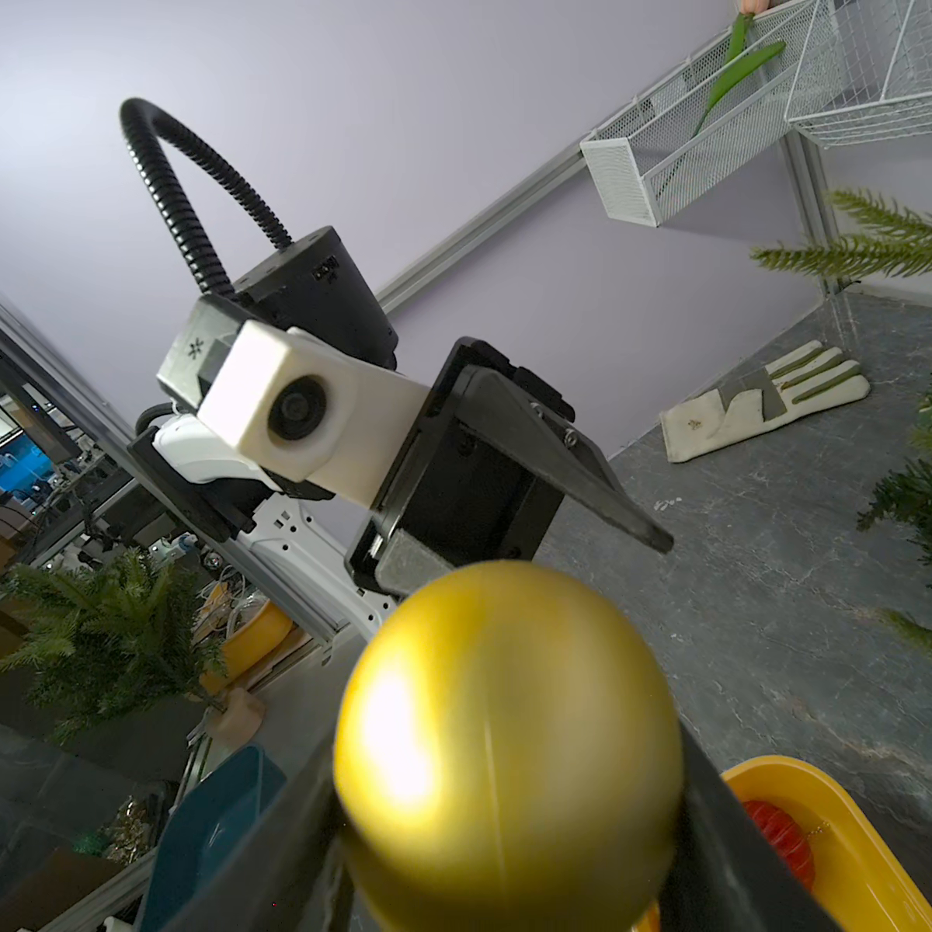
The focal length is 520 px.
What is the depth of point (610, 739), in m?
0.068
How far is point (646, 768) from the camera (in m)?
0.069
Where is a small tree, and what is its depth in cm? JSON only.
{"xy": [113, 652], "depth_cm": 72.7}
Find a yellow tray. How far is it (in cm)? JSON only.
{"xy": [869, 895], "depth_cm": 33.8}
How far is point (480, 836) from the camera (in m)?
0.062
